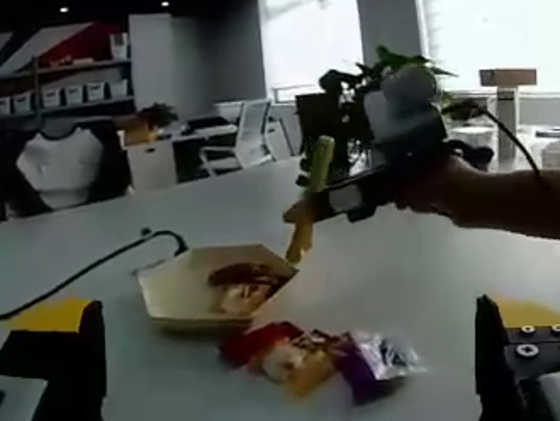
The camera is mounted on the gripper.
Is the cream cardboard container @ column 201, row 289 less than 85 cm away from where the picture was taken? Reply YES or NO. YES
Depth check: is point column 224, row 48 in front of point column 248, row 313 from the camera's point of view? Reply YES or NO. NO
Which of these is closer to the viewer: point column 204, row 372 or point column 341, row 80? point column 204, row 372
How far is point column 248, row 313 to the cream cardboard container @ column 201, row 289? around 12.3 cm
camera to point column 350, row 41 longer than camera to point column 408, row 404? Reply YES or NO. YES
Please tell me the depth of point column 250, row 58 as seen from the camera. around 421.3 cm
